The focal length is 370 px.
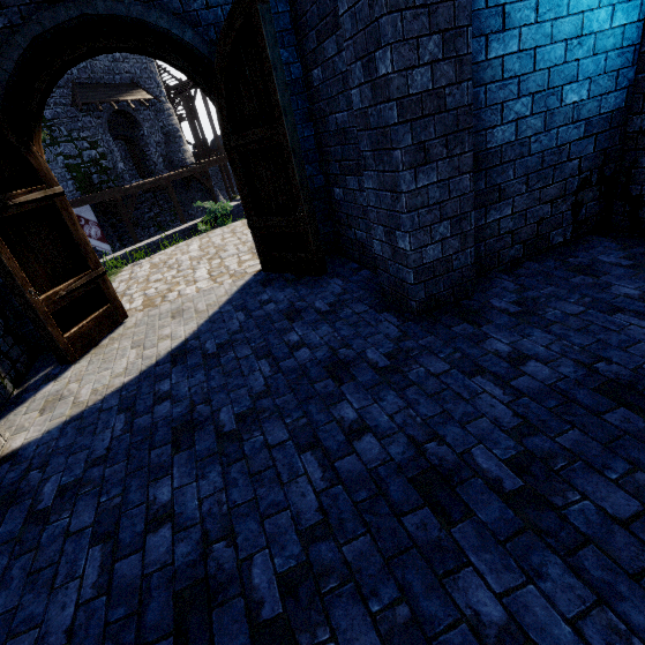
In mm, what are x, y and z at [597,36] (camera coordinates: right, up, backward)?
(2770, 2891, -3947)

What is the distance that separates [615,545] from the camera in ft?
5.89

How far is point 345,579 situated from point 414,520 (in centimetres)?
50

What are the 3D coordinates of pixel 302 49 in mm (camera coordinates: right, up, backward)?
(-280, 3663, -5072)

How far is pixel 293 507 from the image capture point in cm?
231

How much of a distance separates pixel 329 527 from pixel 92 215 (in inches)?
876

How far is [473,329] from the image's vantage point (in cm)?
365

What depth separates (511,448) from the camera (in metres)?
2.38

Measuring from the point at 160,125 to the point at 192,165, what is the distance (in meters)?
3.17

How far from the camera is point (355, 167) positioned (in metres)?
4.83

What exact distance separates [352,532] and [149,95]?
3040 centimetres

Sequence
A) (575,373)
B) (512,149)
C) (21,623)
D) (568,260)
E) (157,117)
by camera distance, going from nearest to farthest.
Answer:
1. (21,623)
2. (575,373)
3. (512,149)
4. (568,260)
5. (157,117)

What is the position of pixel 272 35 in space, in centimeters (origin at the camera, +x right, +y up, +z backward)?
(-59, 335, -440)

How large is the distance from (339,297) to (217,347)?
1.73 meters

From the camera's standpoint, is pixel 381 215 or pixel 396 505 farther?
pixel 381 215

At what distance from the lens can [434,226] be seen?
3733 millimetres

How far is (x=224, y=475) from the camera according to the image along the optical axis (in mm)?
2649

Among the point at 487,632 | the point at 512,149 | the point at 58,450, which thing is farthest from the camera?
the point at 512,149

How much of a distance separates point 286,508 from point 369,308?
2683 mm

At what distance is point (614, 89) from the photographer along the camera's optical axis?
4272 millimetres

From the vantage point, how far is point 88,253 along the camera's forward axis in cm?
534

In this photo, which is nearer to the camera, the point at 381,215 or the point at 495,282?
the point at 381,215

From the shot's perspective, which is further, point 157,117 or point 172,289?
point 157,117
